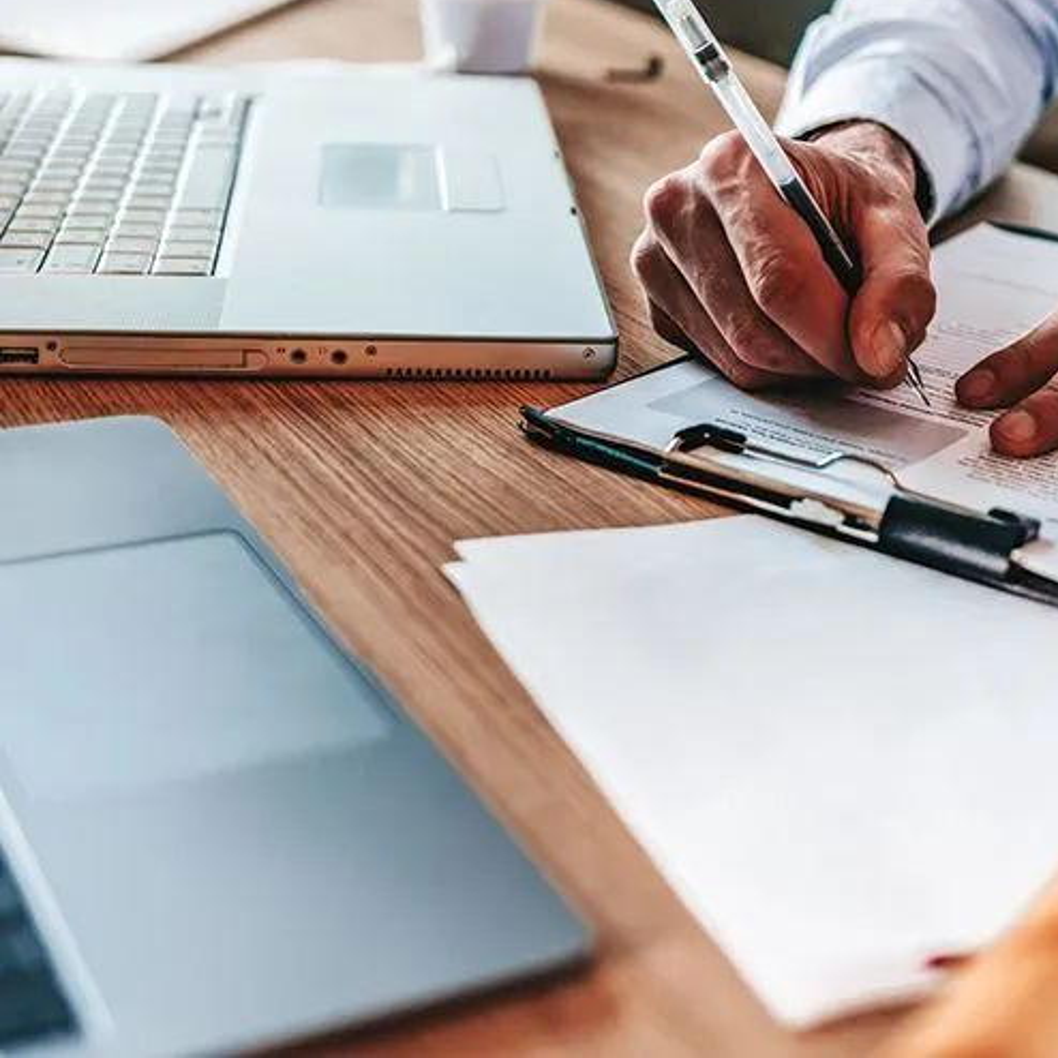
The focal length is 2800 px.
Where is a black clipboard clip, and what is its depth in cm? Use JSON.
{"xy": [853, 517], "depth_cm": 81.2}
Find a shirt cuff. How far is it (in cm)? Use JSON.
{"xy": [898, 116], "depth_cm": 108.4}
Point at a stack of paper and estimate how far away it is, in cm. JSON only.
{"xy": [821, 737], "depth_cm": 71.3}
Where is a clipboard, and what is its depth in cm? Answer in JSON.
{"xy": [849, 519], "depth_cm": 81.2}
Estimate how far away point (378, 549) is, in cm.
80.0
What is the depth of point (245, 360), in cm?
89.5
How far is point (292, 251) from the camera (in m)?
0.950
